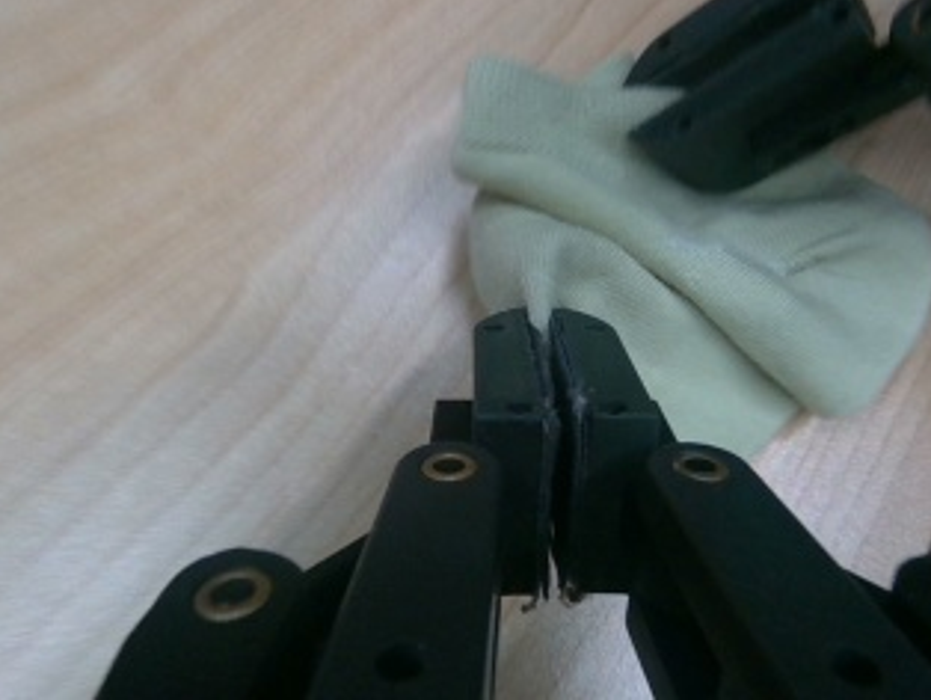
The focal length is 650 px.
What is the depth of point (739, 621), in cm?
5.1
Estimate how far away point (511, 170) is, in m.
0.10
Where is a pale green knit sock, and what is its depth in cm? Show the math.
Pixel: (757, 289)
Endpoints: (453, 156), (896, 364)
Size in pixels = √((896 - 453)² + (364 - 156)²) = 489 px
True size ≈ 8.5 cm
Distance = focal length × true size / size in pixels = 650 × 8.5 / 489 = 11.3 cm
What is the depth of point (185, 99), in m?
0.14
